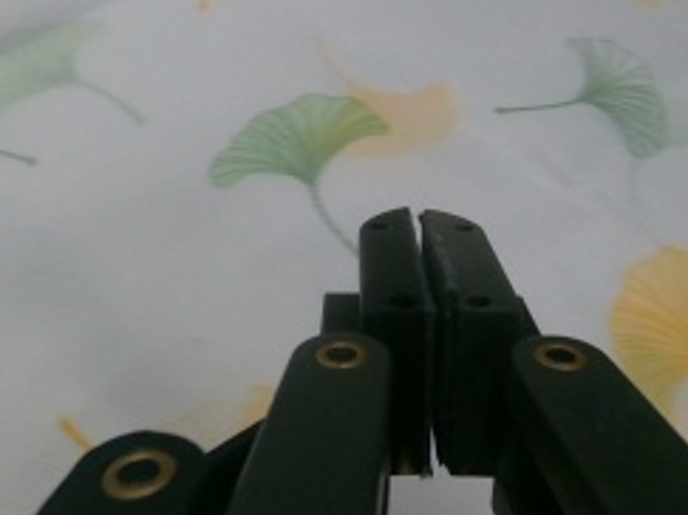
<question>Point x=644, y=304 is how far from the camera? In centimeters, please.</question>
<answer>Estimated at 16.5 centimeters.</answer>
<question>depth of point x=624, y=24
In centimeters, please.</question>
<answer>I'd estimate 22.9 centimeters.</answer>
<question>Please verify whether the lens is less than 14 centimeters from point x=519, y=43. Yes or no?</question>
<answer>no</answer>
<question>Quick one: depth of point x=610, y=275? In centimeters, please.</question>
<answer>17.0 centimeters or so.</answer>
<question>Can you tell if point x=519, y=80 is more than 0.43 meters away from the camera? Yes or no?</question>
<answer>no</answer>
